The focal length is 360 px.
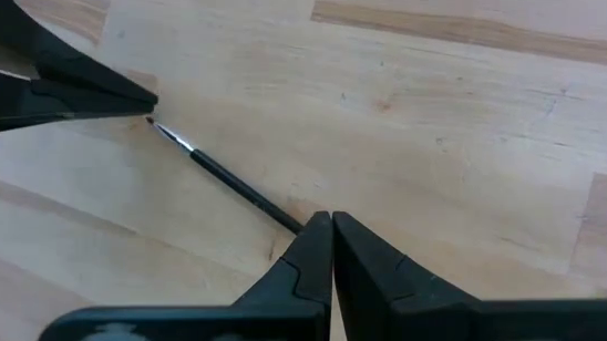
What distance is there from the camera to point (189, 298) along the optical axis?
188 mm

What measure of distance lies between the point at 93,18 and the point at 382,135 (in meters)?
0.19

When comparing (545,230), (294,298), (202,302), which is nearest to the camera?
(294,298)

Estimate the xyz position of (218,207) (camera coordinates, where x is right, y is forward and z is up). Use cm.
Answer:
(-4.4, 18.7, -1.9)

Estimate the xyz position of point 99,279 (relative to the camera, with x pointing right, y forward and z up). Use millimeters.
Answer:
(-117, 204, -63)

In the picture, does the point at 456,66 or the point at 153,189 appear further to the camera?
the point at 153,189

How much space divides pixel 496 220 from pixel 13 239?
0.28m

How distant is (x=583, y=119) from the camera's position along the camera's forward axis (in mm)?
147

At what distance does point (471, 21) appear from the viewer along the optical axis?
0.16 m

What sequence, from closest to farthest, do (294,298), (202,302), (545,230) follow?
(294,298)
(545,230)
(202,302)

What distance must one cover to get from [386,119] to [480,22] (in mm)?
59

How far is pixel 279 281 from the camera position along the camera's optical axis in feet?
0.21

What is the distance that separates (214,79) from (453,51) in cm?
12.0

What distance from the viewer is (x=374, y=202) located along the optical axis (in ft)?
0.55

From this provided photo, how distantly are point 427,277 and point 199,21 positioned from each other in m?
0.18

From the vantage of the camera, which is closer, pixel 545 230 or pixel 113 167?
pixel 545 230

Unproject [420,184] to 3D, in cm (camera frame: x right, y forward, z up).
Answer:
(5.3, 16.2, -0.6)

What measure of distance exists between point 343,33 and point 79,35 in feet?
0.54

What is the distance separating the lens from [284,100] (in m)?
0.18

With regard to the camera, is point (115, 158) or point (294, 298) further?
point (115, 158)

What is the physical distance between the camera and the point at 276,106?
18.2cm

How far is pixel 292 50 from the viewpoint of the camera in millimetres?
181

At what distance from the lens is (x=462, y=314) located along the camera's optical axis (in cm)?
3.8
